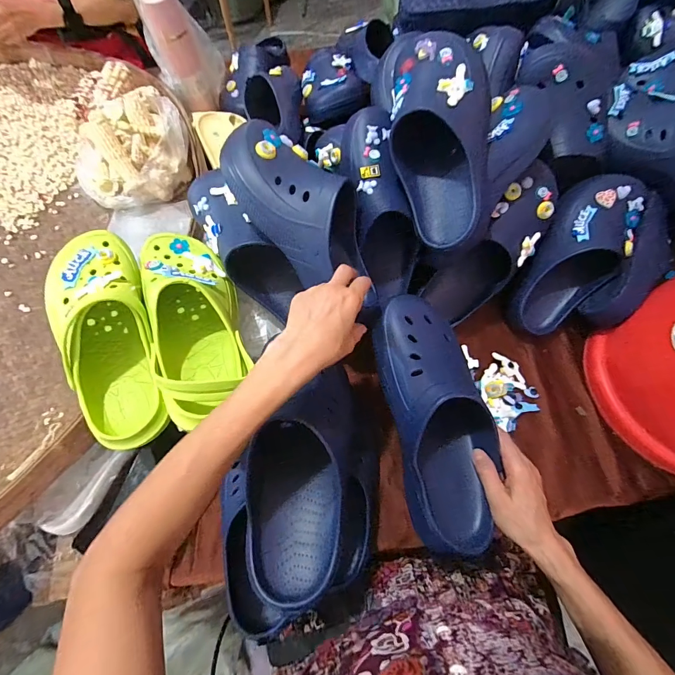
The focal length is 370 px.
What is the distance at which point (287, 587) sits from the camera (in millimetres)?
362

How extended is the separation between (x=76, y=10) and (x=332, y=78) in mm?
583

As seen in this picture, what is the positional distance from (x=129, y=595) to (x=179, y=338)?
11.77 inches

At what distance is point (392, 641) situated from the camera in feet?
0.960

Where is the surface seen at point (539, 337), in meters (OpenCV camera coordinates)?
(0.336, 0.000, 0.616)

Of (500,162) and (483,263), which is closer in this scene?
(500,162)

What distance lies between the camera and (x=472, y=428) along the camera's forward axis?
46.2 centimetres

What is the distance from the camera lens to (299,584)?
363 mm

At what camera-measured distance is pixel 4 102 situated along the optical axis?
2.842 feet

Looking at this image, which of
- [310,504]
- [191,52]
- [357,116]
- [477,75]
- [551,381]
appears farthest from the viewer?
[191,52]

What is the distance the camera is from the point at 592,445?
55.4 cm

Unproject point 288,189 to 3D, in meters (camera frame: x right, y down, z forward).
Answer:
(-0.059, -0.179, 0.448)

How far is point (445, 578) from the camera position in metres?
0.488

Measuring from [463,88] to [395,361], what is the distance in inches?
13.23

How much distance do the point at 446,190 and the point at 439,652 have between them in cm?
47.8

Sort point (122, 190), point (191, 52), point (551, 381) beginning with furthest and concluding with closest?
1. point (191, 52)
2. point (122, 190)
3. point (551, 381)

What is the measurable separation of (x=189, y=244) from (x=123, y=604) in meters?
0.425

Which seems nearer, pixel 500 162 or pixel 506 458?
pixel 506 458

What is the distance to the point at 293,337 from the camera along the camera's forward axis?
1.108 ft

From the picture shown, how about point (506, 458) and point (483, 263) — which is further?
point (483, 263)

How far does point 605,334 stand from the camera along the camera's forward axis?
22.77 inches

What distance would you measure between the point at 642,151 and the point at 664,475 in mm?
493

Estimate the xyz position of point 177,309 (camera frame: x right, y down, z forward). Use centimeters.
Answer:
(-21.7, -3.8, 50.2)
